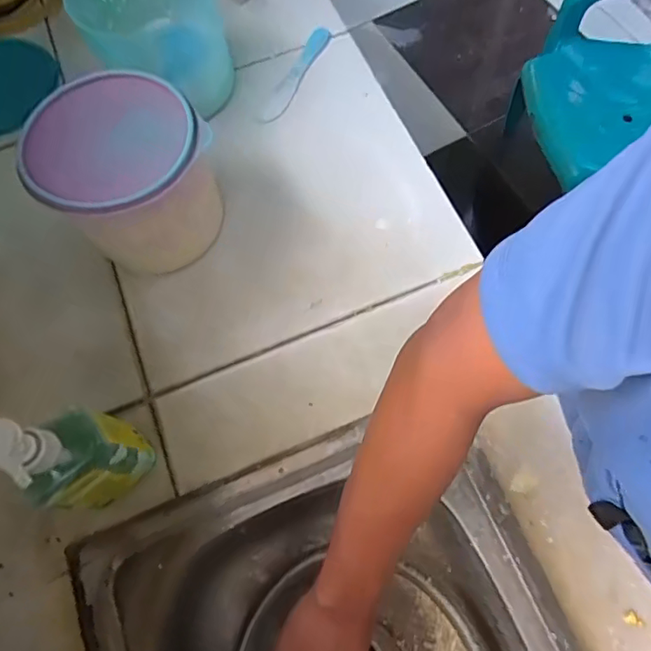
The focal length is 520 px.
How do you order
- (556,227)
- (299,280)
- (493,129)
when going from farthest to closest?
(493,129)
(299,280)
(556,227)

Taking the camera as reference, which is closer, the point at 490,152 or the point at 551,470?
the point at 551,470

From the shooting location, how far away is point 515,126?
1589 mm

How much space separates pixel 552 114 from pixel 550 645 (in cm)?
120.6

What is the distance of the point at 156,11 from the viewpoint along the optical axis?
2.205 feet

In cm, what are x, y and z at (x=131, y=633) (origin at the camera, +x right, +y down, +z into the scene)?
(-17.7, 28.1, 50.1)

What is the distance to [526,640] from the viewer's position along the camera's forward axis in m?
0.476

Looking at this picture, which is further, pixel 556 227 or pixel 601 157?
pixel 601 157

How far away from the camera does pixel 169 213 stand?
1.838 ft

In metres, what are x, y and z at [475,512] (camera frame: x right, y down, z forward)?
(0.145, 0.180, 0.511)

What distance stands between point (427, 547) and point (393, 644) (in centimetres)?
10.7

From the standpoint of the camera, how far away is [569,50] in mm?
1265

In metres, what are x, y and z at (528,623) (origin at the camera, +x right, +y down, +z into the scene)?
(0.181, 0.265, 0.477)

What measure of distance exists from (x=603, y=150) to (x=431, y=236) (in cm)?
95.5

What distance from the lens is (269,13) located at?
759 mm

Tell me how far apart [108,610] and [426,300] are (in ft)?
1.415

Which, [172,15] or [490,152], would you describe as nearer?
[172,15]

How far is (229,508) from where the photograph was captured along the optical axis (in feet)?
1.735

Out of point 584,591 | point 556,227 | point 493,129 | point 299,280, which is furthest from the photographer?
point 493,129

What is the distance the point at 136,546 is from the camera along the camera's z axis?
52.2 centimetres

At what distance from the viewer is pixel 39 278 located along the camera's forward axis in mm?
567

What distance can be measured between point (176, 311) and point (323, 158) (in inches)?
10.36

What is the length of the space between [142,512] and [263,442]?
0.437 feet
